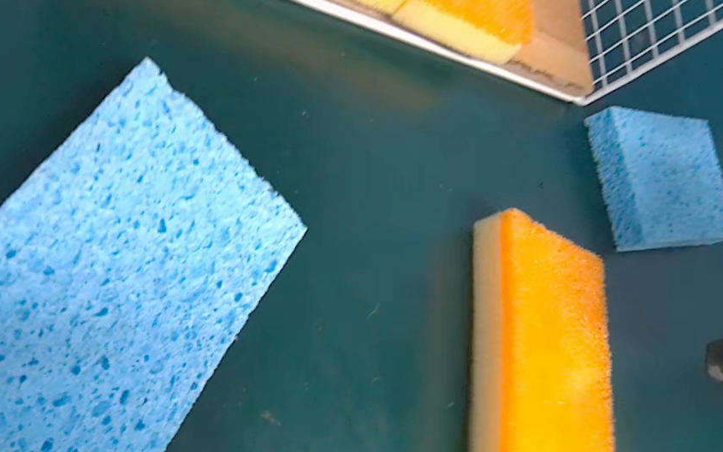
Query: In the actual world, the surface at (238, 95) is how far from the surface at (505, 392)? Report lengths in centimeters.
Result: 15.5 centimeters
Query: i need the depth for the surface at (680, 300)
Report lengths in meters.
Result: 0.403 meters
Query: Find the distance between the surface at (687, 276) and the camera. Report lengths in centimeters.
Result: 41.7 centimeters
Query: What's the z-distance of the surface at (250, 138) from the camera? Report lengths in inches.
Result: 8.7 inches
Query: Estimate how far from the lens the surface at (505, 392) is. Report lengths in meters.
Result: 0.248 meters
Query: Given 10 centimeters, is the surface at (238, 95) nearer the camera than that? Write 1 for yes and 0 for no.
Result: 0
